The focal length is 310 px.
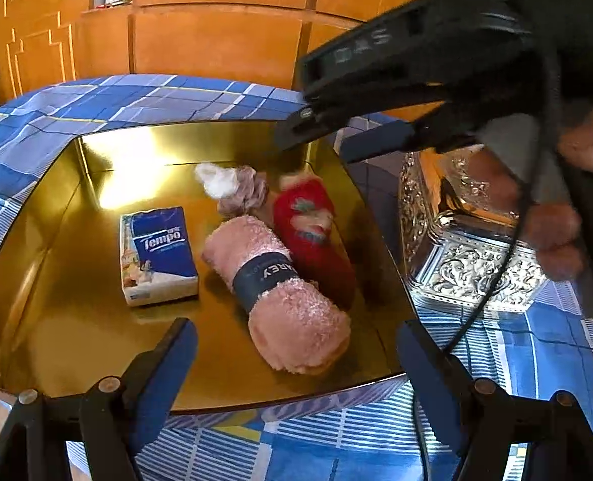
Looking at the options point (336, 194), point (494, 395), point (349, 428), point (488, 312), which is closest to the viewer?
point (494, 395)

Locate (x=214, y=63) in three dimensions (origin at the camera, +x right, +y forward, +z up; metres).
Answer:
(-0.164, 0.528, 0.352)

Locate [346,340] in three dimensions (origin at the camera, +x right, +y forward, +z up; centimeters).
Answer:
(2.8, 16.5, -5.6)

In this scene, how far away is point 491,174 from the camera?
104mm

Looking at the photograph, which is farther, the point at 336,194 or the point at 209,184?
the point at 336,194

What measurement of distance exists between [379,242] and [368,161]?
0.654 feet

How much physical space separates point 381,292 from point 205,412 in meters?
0.135

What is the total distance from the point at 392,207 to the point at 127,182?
0.928 feet

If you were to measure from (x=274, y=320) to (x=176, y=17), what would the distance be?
61.6 centimetres

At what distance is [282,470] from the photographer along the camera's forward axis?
0.138 meters

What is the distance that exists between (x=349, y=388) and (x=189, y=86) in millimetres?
551

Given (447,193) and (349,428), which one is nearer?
(349,428)

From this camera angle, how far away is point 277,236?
227mm

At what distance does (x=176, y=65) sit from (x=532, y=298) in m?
0.698

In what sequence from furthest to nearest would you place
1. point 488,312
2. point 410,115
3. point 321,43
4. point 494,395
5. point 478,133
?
point 410,115, point 321,43, point 488,312, point 478,133, point 494,395

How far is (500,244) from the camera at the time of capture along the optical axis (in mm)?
164

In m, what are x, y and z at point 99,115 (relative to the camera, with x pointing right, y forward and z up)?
(-0.321, 0.399, 0.203)

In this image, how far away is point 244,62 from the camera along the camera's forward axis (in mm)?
520

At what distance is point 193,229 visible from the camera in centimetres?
25.6

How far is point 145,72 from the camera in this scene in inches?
21.91

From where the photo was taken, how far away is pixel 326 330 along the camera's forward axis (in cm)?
16.1

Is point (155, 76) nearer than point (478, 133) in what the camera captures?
No

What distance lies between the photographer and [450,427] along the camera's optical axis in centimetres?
6.4
